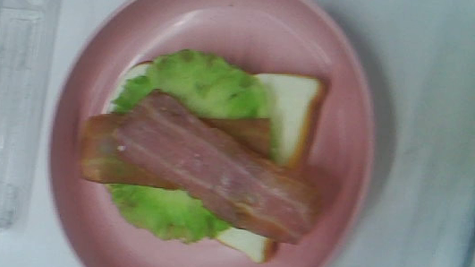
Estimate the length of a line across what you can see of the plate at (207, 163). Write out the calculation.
True span ≈ 20.0 cm
Edges: (50, 163), (371, 163)
Span in the image = 371 - 50 = 321 px
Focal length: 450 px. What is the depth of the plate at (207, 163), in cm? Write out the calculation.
Distance from the camera = focal length × true span / span in the image = 450 × 20.0 / 321 = 28.0 cm
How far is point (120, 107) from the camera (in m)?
0.29
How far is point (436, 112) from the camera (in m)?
0.24
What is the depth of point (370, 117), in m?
0.22
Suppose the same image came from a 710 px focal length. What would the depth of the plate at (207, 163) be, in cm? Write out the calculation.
Distance from the camera = focal length × true span / span in the image = 710 × 20.0 / 321 = 44.2 cm
